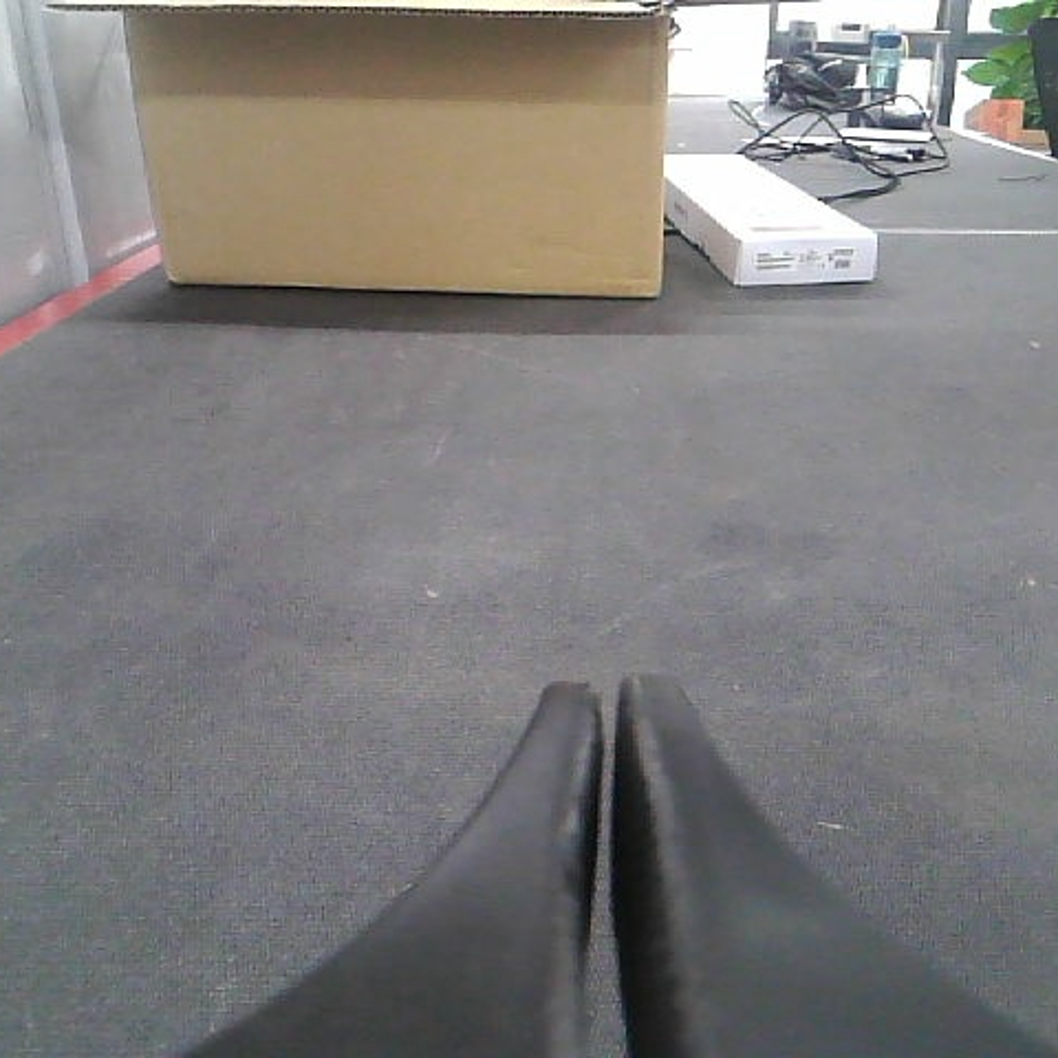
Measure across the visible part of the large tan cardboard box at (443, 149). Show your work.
Actual span ≈ 43.6 cm
Endpoints: (144, 149), (662, 149)
Apparent span = 662 - 144 = 518 px
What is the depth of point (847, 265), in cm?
114.2
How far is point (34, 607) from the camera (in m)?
0.448
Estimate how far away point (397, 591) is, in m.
0.466
